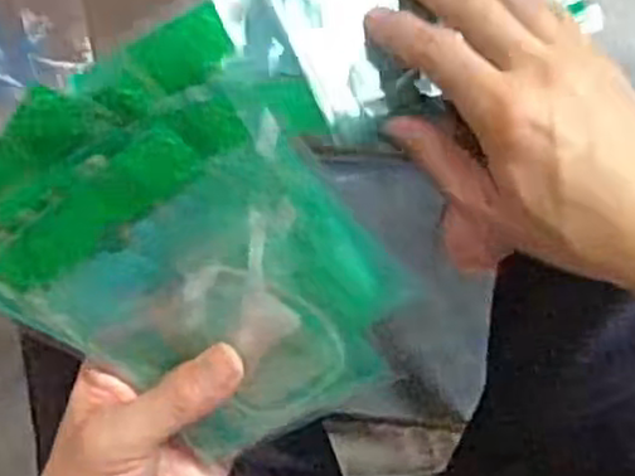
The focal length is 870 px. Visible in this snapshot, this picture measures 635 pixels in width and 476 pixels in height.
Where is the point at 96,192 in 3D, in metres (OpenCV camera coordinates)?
(-0.078, -0.016, 0.316)

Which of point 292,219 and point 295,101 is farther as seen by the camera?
point 295,101

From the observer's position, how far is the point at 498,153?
1.125 feet

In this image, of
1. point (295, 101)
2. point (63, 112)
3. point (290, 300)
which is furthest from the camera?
point (295, 101)

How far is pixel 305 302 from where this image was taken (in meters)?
0.333

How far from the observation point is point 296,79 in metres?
0.389

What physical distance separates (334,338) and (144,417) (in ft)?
0.261

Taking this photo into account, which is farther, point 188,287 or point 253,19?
point 253,19

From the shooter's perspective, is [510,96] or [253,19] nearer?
[510,96]

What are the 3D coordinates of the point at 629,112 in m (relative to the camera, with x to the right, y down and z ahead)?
(0.126, -0.051, 0.345)

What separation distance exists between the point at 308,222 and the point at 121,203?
0.222 ft

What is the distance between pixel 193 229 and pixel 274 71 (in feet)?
0.321

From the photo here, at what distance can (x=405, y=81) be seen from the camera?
388mm

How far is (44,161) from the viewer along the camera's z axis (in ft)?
1.036

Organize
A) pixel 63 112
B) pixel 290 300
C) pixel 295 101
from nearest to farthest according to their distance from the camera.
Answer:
pixel 63 112, pixel 290 300, pixel 295 101

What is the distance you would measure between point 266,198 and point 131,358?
102 mm

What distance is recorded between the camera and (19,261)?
13.17 inches

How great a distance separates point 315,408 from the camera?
356mm

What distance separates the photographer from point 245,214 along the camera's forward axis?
0.319 meters

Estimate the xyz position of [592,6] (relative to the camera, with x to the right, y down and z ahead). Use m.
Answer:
(0.128, -0.107, 0.398)

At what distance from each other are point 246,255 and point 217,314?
33mm

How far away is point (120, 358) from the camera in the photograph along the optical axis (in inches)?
14.52

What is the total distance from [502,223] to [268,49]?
0.128m
